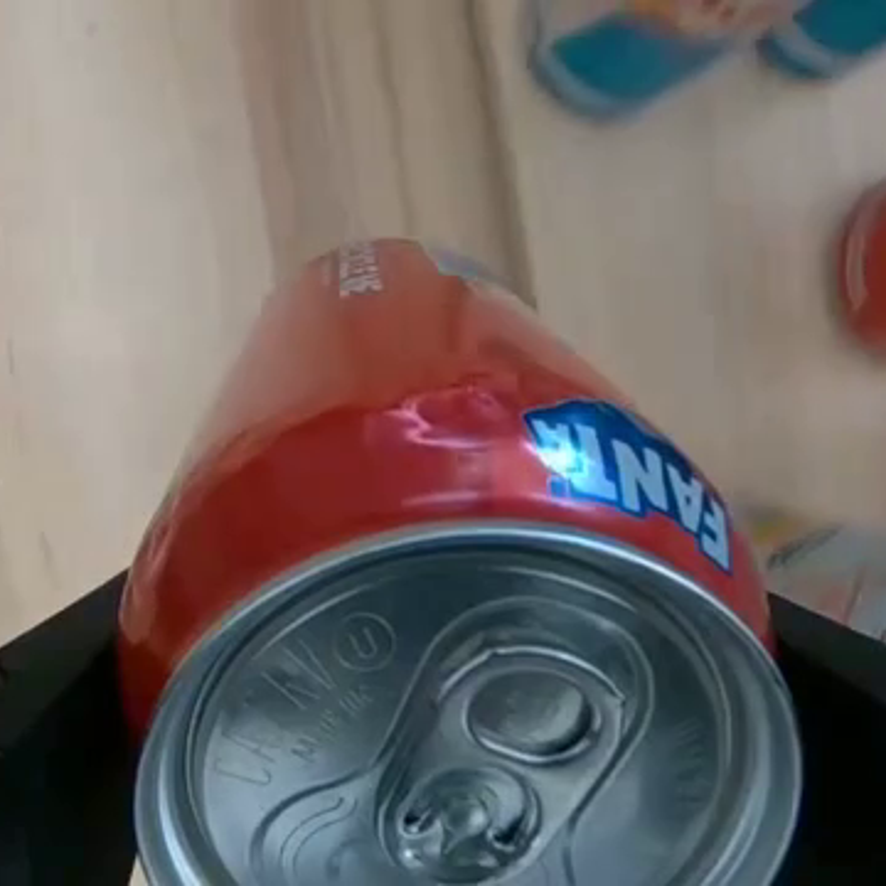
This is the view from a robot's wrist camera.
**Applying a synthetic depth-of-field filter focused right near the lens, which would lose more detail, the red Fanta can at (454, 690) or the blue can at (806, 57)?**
the blue can

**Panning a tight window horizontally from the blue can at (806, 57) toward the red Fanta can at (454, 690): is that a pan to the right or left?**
left

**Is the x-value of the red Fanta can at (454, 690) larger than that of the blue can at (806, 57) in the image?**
no

